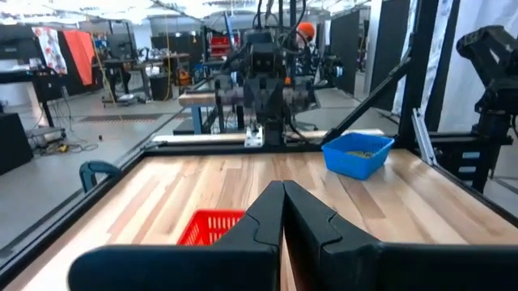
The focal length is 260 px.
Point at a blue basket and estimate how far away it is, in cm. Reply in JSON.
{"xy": [354, 166], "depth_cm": 55.3}
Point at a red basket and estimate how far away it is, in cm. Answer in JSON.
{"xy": [211, 222], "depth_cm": 38.0}
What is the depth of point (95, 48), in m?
4.379
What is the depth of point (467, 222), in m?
0.416
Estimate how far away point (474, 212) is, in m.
0.437
